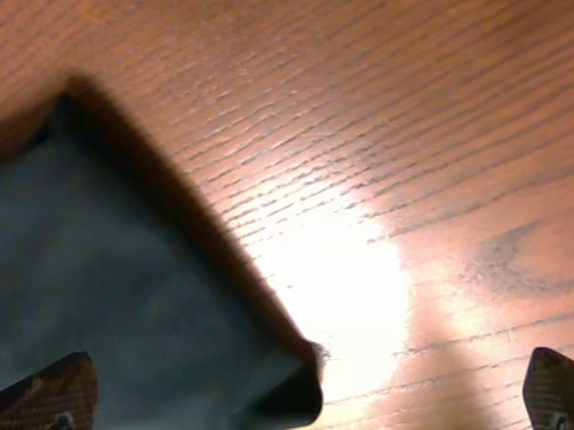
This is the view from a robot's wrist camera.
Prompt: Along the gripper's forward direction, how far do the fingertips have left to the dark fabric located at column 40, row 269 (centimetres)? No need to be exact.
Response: Around 10 cm.

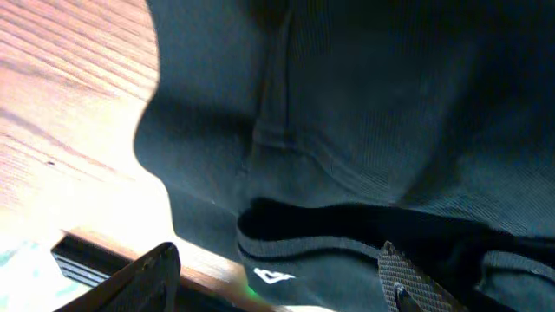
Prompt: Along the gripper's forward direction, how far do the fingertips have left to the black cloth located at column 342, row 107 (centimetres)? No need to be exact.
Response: Around 4 cm.

